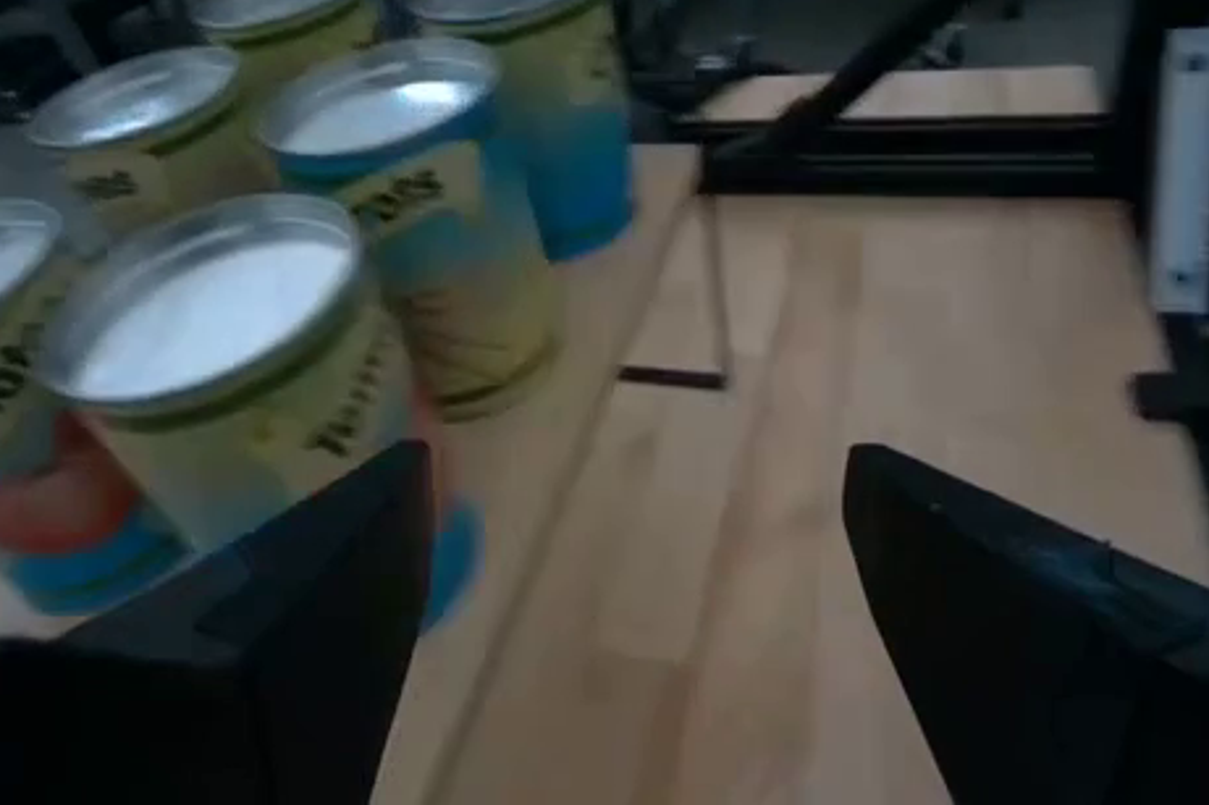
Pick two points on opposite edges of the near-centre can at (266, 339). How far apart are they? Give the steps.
Actual size ~ 6.2 cm
Opposite edges: (101, 436), (373, 278)
Apparent size = sqrt((373 - 101)**2 + (436 - 278)**2) = 315 px
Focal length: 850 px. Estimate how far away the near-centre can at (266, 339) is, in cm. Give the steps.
Depth = focal length * actual size / apparent size = 850 * 6.2 / 315 = 16.7 cm
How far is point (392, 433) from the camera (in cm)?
19.2
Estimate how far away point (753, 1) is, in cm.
273.9
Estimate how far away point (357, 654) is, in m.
0.078
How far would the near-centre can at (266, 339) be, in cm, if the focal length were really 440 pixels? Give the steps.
Depth = focal length * actual size / apparent size = 440 * 6.2 / 315 = 8.7 cm
